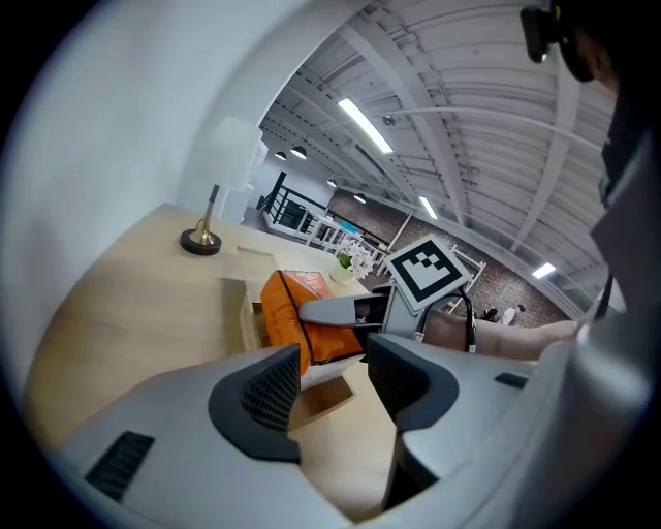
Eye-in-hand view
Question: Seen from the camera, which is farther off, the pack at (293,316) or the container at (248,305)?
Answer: The container, it's more distant.

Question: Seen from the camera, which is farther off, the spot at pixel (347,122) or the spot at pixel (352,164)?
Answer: The spot at pixel (352,164), it's more distant.

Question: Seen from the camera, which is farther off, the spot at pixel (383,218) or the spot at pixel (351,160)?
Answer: The spot at pixel (383,218), it's more distant.

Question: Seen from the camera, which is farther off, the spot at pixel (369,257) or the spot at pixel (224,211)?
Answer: The spot at pixel (224,211), it's more distant.

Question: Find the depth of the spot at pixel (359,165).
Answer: That's 461 cm.

